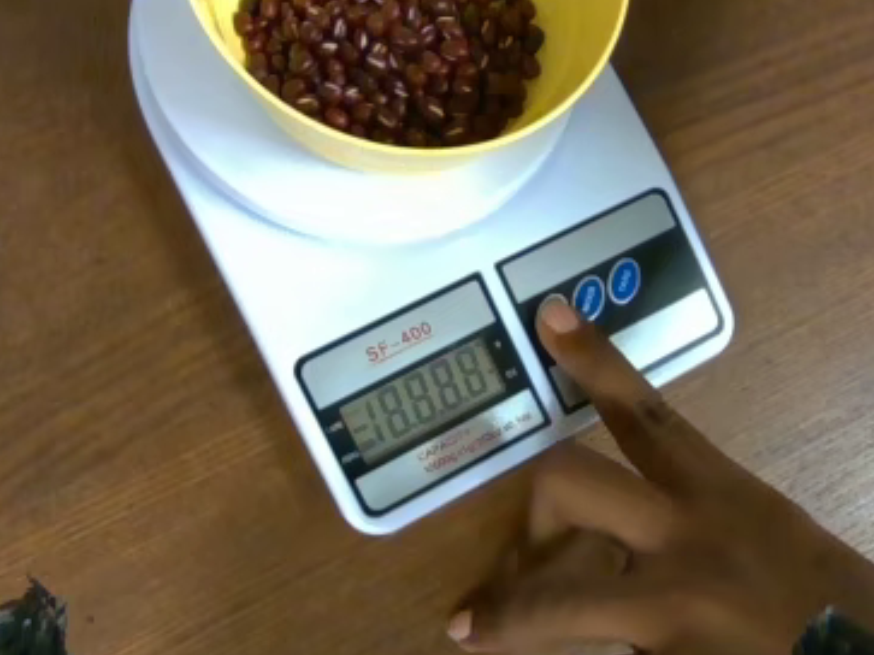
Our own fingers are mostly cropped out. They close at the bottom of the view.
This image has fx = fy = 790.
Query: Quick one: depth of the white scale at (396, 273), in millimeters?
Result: ~251 millimetres.
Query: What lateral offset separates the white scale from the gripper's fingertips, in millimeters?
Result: 14 millimetres to the left.
